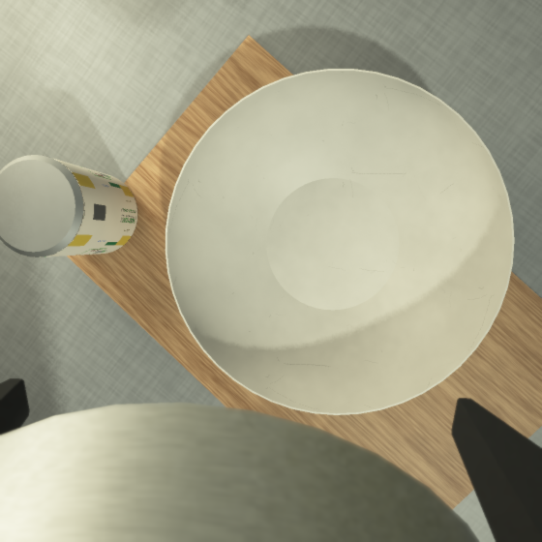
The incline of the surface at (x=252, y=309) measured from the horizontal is 35 deg.
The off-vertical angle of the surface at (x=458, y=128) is 9 deg.
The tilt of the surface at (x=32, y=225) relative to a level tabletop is 0 deg.
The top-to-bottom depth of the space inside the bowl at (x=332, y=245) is 8.0 cm.
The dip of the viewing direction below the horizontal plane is 83 deg.
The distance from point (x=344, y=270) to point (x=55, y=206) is 23.9 cm.
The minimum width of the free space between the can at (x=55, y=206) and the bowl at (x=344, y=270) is 5.4 cm.
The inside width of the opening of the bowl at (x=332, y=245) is 24.9 cm.
